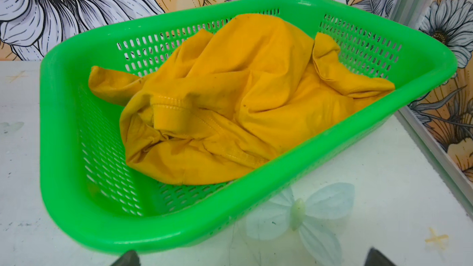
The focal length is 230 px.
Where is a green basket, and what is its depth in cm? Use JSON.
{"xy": [79, 163], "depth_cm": 13.7}
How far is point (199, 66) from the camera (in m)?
0.26
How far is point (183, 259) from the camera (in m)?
0.18
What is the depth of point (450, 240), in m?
0.20
